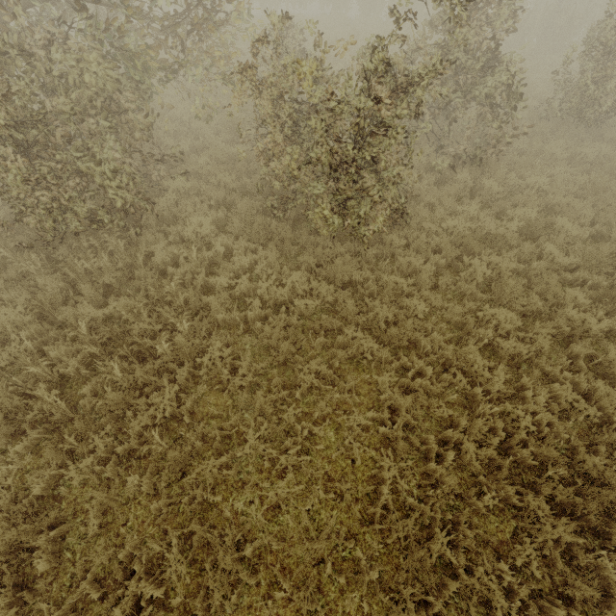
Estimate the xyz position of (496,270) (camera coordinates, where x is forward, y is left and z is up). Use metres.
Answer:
(6.56, -4.01, 0.79)

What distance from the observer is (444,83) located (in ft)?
25.9

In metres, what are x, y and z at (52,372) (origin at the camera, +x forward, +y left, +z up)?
(5.32, 4.41, -1.12)

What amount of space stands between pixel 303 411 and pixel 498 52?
9.45m

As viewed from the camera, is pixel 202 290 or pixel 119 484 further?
pixel 202 290

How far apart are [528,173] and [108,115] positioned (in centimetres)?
1087

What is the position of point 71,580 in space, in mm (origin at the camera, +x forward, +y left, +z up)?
(3795, 2911, -3362)

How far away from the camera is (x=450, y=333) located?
598 cm

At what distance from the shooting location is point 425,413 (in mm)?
5129

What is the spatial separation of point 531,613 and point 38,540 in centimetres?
590

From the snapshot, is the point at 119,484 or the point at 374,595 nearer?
the point at 374,595

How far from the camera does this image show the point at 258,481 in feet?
14.3

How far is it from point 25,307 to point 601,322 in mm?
10367

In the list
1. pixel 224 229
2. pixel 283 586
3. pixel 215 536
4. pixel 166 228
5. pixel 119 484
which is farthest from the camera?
pixel 224 229

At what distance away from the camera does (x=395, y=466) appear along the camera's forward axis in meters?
4.65

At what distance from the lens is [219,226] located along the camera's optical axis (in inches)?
299

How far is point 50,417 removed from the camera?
4641 millimetres

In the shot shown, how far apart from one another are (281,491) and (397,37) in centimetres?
595

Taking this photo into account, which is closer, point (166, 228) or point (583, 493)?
point (583, 493)

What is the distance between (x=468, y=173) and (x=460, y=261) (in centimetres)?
290

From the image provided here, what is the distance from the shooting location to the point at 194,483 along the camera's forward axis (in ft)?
14.2

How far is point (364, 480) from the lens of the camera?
14.9 feet

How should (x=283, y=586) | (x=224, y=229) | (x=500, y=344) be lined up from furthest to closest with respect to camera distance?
1. (x=224, y=229)
2. (x=500, y=344)
3. (x=283, y=586)
